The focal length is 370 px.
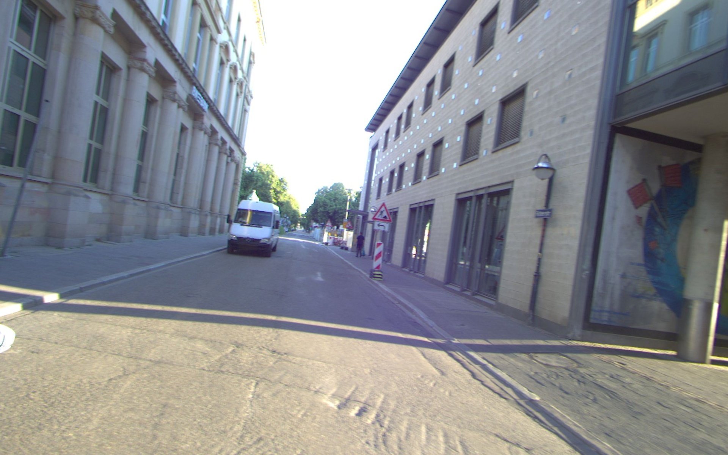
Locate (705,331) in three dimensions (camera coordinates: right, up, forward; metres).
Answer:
(6.34, -1.69, 6.98)

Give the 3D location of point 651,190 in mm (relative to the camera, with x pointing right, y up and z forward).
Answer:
(5784, 908, 7565)

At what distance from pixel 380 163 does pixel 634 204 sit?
2331 cm

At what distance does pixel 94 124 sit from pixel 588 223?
45.0ft

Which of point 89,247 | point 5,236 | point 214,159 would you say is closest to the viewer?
point 5,236

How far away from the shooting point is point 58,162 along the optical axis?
9.40 meters

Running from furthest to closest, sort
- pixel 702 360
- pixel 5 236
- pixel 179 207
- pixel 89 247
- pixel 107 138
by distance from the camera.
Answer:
pixel 179 207
pixel 107 138
pixel 89 247
pixel 5 236
pixel 702 360

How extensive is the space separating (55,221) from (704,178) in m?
14.5

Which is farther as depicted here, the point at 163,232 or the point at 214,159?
the point at 214,159

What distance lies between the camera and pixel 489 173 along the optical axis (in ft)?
38.0

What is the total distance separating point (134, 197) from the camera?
14.6 m

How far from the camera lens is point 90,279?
7.08 meters

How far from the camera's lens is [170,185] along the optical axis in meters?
16.3

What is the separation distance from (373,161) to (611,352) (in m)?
29.0

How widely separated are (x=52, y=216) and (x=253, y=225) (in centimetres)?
791

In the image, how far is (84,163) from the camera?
390 inches

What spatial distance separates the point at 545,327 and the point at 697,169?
14.6ft

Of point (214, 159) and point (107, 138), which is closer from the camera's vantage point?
point (107, 138)

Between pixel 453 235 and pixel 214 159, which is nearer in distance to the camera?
pixel 453 235

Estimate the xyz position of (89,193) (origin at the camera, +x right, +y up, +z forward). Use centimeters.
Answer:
(-819, 126, 1108)

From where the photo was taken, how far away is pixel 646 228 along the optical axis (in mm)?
7577

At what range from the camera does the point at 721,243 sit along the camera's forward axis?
22.9 feet

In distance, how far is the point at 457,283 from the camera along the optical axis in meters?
13.3
